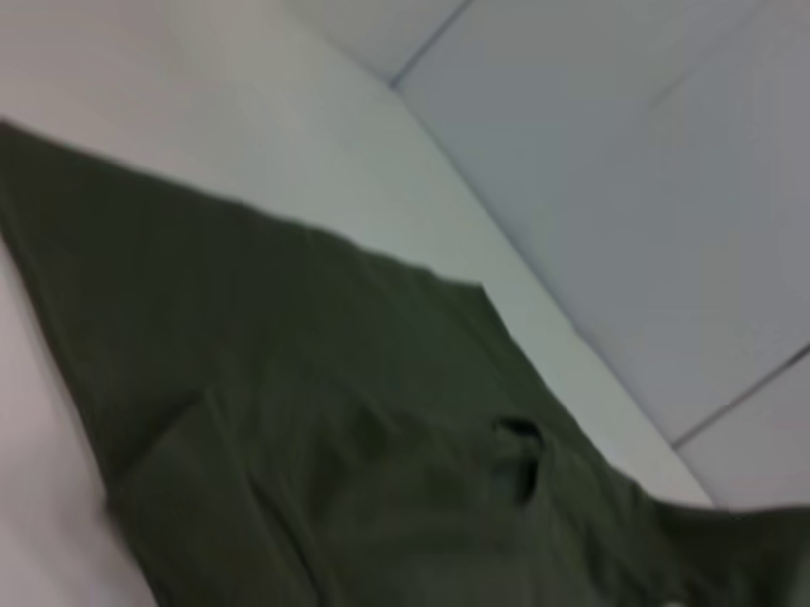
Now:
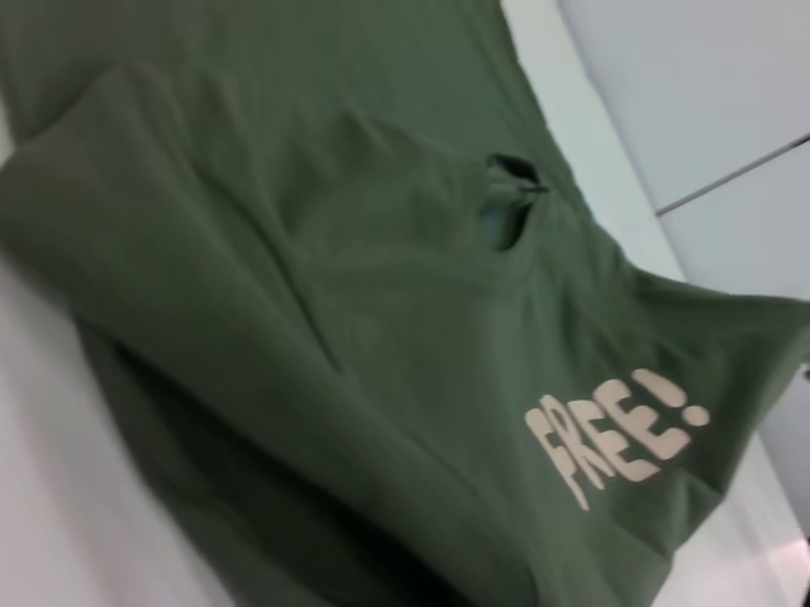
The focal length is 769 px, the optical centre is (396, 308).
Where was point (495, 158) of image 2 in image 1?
[499, 421]
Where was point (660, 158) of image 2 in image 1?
[661, 393]
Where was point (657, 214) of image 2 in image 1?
[673, 445]
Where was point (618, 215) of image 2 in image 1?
[631, 453]
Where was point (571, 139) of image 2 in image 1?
[571, 390]
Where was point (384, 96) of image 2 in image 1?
[391, 386]
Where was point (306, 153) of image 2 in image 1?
[331, 447]
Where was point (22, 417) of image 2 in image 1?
out of view
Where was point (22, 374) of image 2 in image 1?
out of view
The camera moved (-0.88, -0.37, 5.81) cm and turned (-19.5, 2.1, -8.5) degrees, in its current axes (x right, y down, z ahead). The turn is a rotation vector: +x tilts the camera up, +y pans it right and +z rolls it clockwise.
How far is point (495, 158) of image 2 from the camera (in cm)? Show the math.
In image 1: (499, 421)
Lens distortion: small
With the camera's turn undone = (499, 421) rotated by (19.5, -2.1, 8.5) degrees = (472, 170)
Shift in x = 472 − 495 = -23 px
Pixels from centre = 472 − 396 = 76 px
Depth = (focal length × move right − pixels from centre × move ahead) ÷ shift = (769 × (-0.88) − 76 × 5.81) ÷ (-23) = (-676.72 − 441.56) ÷ (-23) = -1118.28 ÷ (-23) = 48.6 cm
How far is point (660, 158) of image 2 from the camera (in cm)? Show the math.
In image 1: (661, 393)
Lens distortion: small
With the camera's turn undone = (661, 393) rotated by (19.5, -2.1, 8.5) degrees = (637, 166)
Shift in x = 637 − 660 = -23 px
Pixels from centre = 637 − 396 = 241 px
Depth = (focal length × move right − pixels from centre × move ahead) ÷ shift = (769 × (-0.88) − 241 × 5.81) ÷ (-23) = (-676.72 − 1400.21) ÷ (-23) = -2076.93 ÷ (-23) = 90.3 cm
